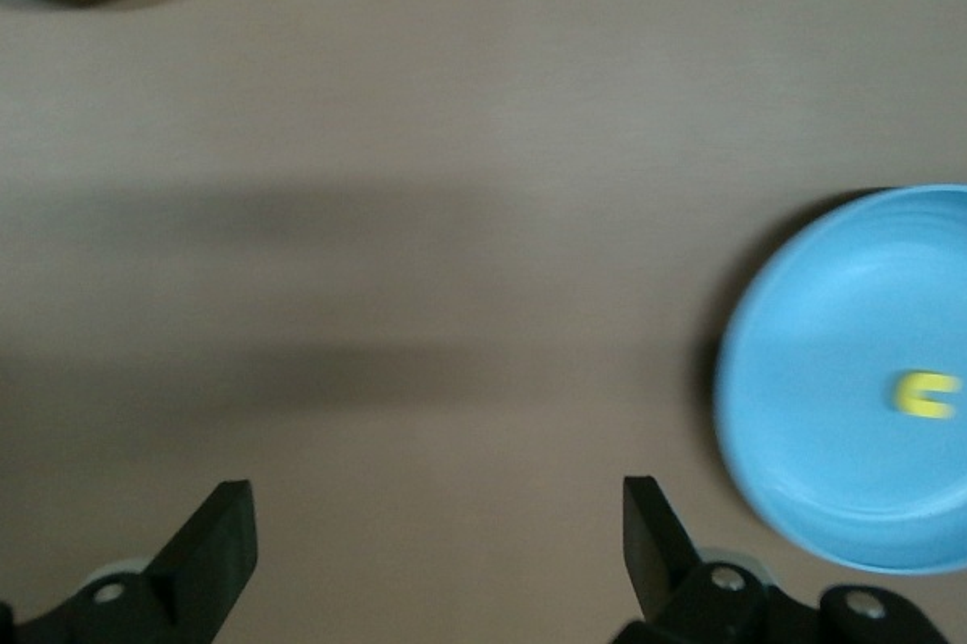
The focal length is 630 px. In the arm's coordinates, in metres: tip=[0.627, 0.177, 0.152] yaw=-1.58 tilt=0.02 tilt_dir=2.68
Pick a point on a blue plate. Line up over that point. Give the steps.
Blue plate: pixel (856, 414)
Going straight down, the gripper lands at: (459, 336)
Offset right in the picture ≈ 0.205 m
Offset up in the picture ≈ -0.043 m
Picture right, in the arm's axes = (cos(yaw), sin(yaw)) = (cos(-1.58), sin(-1.58)) = (-0.009, -1.000)
Picture up, in the arm's axes = (-sin(yaw), cos(yaw)) = (1.000, -0.009)
Move = offset right * picture right + offset up * picture up = 0.205 * (-0.009, -1.000) + (-0.043) * (1.000, -0.009) = (-0.045, -0.205) m
New position = tip + move = (0.627, 0.177) + (-0.045, -0.205) = (0.582, -0.028) m
Distance to move = sqrt((-0.045)^2 + (-0.205)^2) = 0.210 m
Lined up before moving (within 0.02 m)? 0.210 >= 0.02, so no
